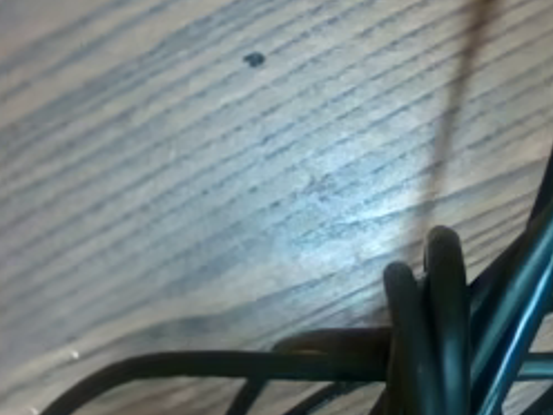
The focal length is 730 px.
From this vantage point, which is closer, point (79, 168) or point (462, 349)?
point (462, 349)

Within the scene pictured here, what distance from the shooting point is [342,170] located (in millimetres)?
245

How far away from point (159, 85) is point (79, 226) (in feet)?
0.169

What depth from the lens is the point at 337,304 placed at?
0.237 meters

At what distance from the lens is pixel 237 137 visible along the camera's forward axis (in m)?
0.247

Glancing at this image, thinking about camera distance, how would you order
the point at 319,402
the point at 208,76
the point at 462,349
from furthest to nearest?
the point at 208,76
the point at 319,402
the point at 462,349

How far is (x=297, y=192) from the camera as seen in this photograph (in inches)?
9.60

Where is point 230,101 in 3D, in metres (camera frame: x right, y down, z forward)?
(-0.013, -0.035, 0.250)

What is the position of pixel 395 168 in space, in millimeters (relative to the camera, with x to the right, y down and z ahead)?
(41, -13, 245)

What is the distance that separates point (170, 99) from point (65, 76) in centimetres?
3.2

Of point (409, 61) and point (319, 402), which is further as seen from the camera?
point (409, 61)

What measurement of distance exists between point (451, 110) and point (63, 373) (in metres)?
0.150

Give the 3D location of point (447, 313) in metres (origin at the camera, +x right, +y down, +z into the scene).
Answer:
(0.021, 0.013, 0.088)

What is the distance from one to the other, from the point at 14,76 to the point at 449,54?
0.463 ft

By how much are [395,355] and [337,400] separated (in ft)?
0.500

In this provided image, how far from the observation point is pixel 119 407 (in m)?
0.232

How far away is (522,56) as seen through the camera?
252mm

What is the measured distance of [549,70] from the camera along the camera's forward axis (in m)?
0.251

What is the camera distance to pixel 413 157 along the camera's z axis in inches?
9.67

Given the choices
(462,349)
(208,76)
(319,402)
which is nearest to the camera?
(462,349)

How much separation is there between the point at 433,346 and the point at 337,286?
0.153 meters

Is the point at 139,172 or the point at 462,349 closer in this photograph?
the point at 462,349

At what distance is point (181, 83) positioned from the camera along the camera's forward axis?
25.1cm
